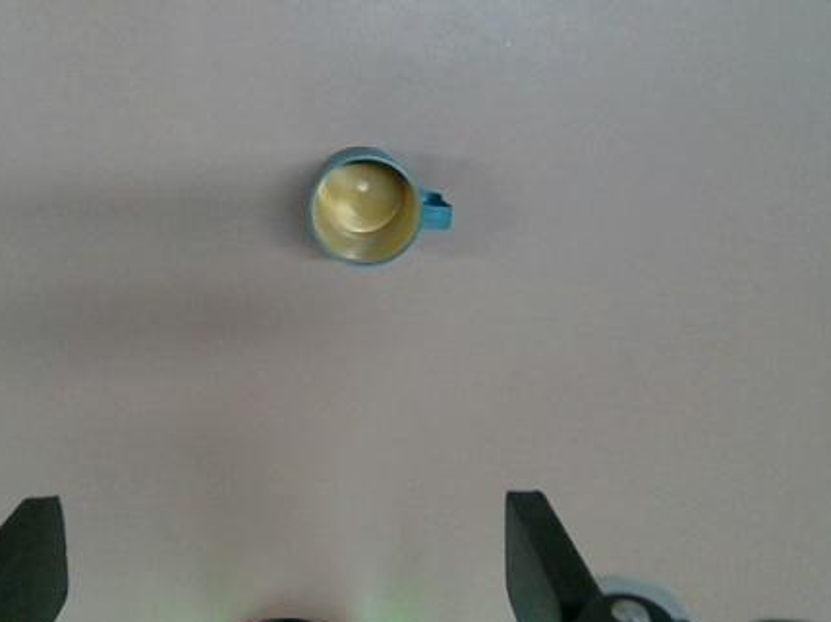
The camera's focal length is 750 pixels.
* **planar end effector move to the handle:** right: 3.6 in and up: 1.2 in
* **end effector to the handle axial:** 16.2 in
